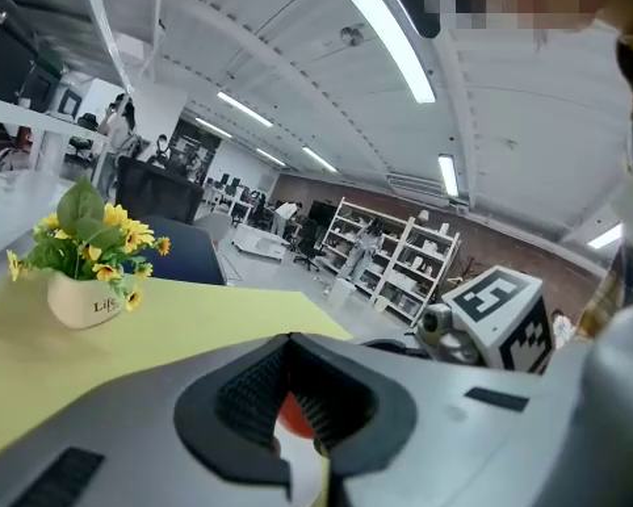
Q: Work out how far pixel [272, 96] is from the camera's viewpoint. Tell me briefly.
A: Approximately 297 centimetres.
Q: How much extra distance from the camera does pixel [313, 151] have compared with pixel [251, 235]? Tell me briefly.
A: It's 81 centimetres farther away.
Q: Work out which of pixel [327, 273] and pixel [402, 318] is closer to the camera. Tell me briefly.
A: That would be pixel [402, 318].
